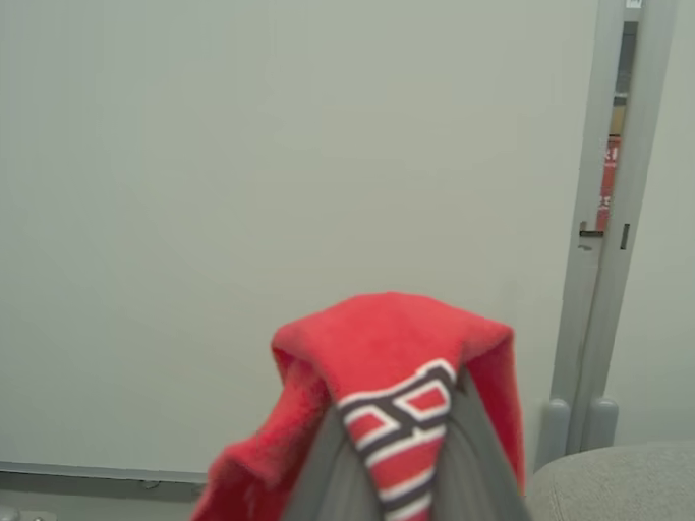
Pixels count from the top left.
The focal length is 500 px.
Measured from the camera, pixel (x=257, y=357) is 77 centimetres away.
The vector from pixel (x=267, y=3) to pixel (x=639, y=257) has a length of 58 centimetres.
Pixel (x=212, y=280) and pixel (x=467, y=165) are 39 centimetres apart.
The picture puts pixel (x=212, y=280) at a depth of 74 centimetres.
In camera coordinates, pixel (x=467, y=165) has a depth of 66 centimetres.
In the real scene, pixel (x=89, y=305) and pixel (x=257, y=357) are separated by 26 centimetres, point to point.
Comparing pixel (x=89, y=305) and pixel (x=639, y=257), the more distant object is pixel (x=89, y=305).
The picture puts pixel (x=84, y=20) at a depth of 66 centimetres.
